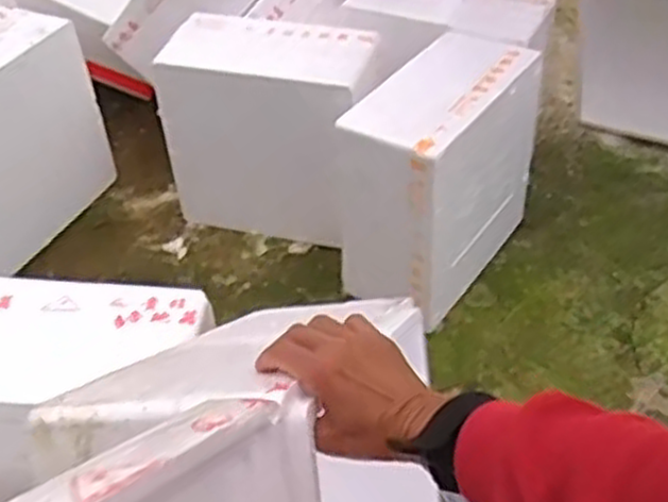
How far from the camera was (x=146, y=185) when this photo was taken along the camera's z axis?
238.3cm

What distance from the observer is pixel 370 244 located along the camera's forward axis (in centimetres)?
179.1

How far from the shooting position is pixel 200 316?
1.27 m

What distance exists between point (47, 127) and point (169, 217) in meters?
0.40

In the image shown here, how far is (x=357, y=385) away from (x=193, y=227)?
1736 mm

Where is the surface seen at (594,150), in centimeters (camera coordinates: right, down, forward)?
(78.3, -30.2, 248.9)

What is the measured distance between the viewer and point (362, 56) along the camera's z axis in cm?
193.1

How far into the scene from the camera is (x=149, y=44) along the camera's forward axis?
7.625 feet

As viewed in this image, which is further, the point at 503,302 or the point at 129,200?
the point at 129,200

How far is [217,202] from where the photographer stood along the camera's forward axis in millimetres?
2146

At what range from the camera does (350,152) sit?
1684 mm

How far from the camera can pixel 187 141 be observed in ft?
6.75

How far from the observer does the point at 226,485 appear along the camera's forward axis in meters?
0.47

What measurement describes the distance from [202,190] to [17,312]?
903 mm

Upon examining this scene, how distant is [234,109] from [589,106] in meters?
1.24

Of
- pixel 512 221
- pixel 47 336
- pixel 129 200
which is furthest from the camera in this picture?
pixel 129 200

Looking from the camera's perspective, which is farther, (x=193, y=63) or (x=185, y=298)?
(x=193, y=63)

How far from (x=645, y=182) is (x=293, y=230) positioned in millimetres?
1040

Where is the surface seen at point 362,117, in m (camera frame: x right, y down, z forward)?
(0.058, -0.270, 1.681)

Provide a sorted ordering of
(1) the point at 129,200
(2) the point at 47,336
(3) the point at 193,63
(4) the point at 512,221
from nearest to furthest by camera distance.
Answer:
(2) the point at 47,336 < (3) the point at 193,63 < (4) the point at 512,221 < (1) the point at 129,200

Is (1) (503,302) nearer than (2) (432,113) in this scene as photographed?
No

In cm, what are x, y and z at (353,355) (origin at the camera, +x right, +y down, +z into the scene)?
(1.3, 7.0, 55.3)

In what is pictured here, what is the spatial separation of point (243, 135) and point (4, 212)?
59.3cm
